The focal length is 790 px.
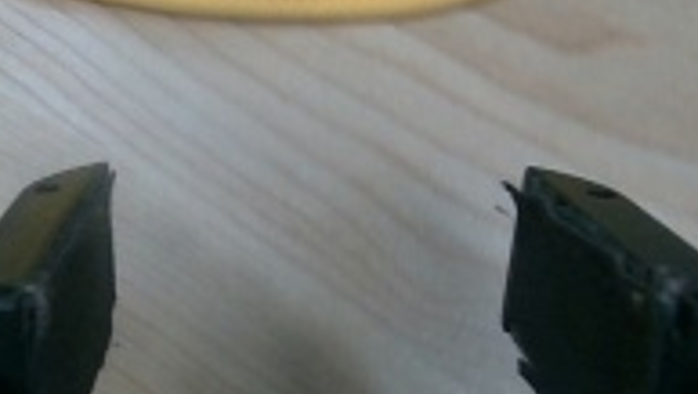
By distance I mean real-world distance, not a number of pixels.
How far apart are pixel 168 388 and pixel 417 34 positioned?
0.283 feet

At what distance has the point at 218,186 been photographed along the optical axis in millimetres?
142

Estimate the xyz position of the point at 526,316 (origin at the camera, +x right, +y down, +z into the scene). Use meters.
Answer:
(0.021, 0.014, 0.099)

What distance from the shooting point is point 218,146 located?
0.145m

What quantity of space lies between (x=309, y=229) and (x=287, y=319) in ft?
0.056

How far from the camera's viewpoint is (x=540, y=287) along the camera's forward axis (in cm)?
9.6

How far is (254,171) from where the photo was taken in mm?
144

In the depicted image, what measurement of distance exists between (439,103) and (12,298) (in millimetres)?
107

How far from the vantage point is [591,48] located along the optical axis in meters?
0.171

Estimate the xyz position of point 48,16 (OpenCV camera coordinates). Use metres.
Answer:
(-0.059, -0.036, 0.148)

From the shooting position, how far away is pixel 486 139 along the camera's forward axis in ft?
0.517

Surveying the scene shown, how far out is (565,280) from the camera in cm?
9.0

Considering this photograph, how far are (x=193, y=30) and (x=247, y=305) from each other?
5.7cm

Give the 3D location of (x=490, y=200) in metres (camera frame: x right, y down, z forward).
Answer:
(0.026, 0.001, 0.152)

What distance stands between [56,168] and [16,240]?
0.063 meters

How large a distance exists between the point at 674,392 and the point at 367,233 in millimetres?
74

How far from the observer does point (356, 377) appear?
5.26 inches

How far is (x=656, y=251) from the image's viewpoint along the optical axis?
8.1cm
